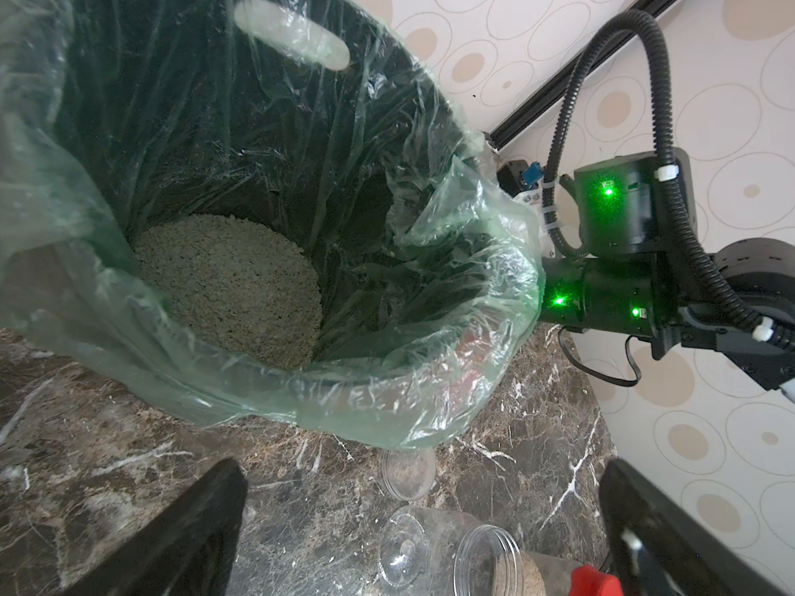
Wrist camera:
Does pointing the jaws straight at the jar at pixel column 444, row 554 require an upward or a downward shift in the gripper camera image?
Down
How much more must the gripper move forward for its fingers to be level with the jar at pixel column 444, row 554?
Roughly 15.6 centimeters
Tell me whether the jar at pixel column 444, row 554 sits left of the fingers.
No
